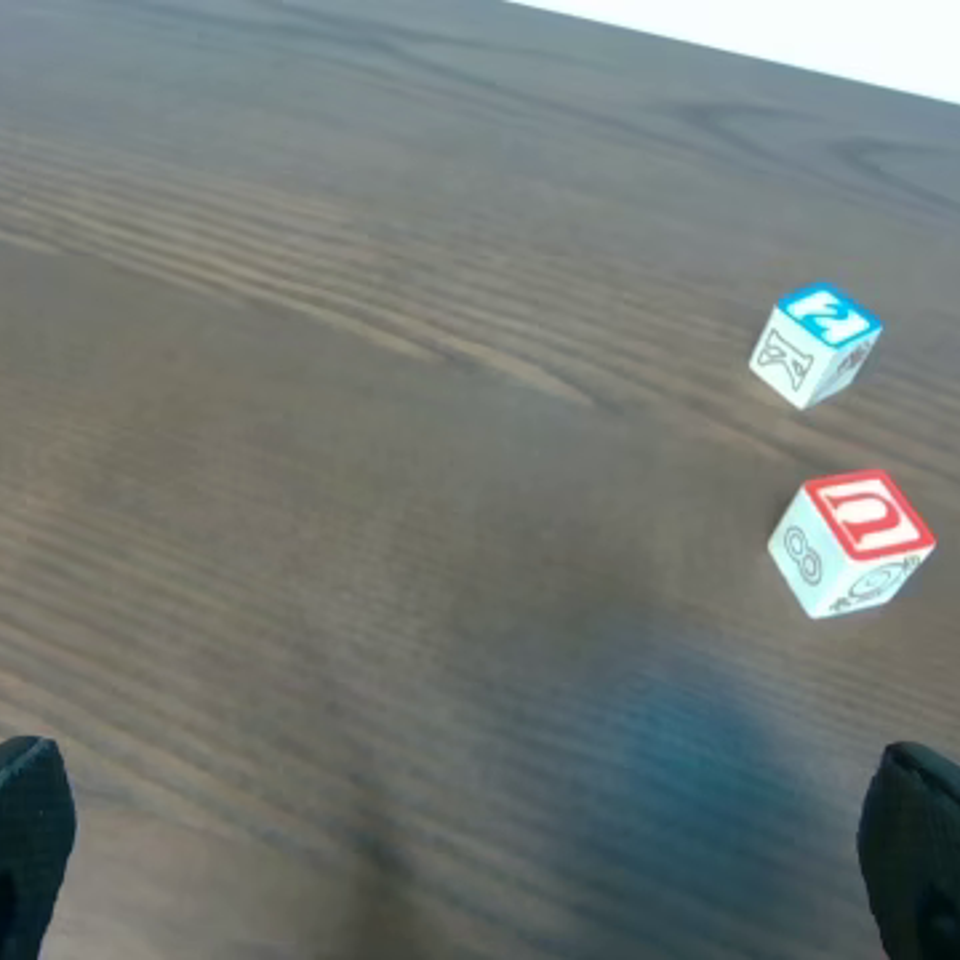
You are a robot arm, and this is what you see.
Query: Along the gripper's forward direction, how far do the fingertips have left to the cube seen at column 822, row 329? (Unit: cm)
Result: 23.1
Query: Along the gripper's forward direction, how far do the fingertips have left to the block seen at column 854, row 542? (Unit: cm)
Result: 14.2
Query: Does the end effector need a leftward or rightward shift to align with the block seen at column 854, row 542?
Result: right
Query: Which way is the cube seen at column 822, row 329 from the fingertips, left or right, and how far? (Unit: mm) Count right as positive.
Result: +130
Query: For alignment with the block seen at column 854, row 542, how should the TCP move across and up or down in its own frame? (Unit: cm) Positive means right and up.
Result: [+11.3, -5.1]
